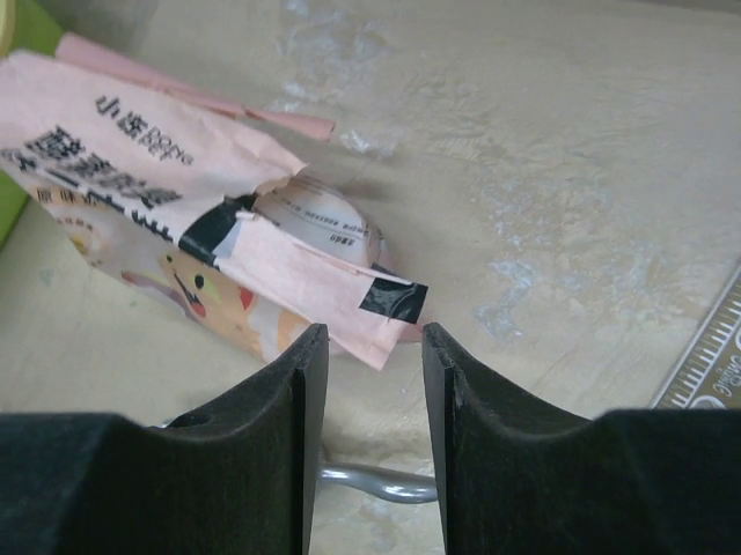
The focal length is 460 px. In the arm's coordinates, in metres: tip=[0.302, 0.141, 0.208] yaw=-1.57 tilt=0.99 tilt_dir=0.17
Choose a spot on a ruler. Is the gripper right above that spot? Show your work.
Ruler: at (706, 376)
Where the gripper would land: (403, 327)
Gap right in the image: about 0.169 m
Gap up in the image: about -0.035 m
Image right, in the arm's axes = (cos(yaw), sin(yaw)) = (cos(-1.57), sin(-1.57)) = (0.001, -1.000)
Image up, in the arm's axes = (-sin(yaw), cos(yaw)) = (1.000, 0.001)
Move = gap right * image right + gap up * image up = 0.169 * (0.001, -1.000) + (-0.035) * (1.000, 0.001) = (-0.035, -0.169) m
Goal = tip + move = (0.302, 0.141) + (-0.035, -0.169) = (0.267, -0.028) m
Length of the move = sqrt((-0.035)^2 + (-0.169)^2) = 0.173 m
Lined up (within 0.02 m)? 0.173 >= 0.02, so no
